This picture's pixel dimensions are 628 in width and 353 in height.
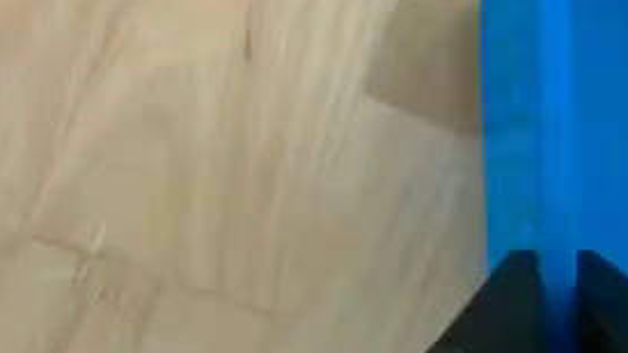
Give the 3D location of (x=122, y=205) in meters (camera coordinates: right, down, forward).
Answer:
(-0.033, 0.005, 0.145)

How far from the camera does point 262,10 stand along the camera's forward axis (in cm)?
14.7

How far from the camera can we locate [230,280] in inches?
5.76

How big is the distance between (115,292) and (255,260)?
0.081 feet

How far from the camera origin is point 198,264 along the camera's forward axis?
0.146 m

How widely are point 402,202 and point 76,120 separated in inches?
2.41

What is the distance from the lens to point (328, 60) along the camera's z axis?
0.485 feet

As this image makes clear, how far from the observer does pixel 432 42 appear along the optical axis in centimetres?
14.9

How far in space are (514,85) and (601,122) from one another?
0.168 feet

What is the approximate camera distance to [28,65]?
0.473 ft

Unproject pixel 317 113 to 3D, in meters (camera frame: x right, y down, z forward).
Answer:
(0.001, -0.012, 0.148)

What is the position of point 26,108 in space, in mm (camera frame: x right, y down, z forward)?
(-49, -12, 144)

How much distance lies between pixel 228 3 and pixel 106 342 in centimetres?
6.6

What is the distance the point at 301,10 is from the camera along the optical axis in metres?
0.148

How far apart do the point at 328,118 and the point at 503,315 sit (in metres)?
0.076

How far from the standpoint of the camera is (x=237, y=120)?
0.147 m

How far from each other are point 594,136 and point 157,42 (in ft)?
0.291

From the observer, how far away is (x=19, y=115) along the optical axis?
14.4 centimetres
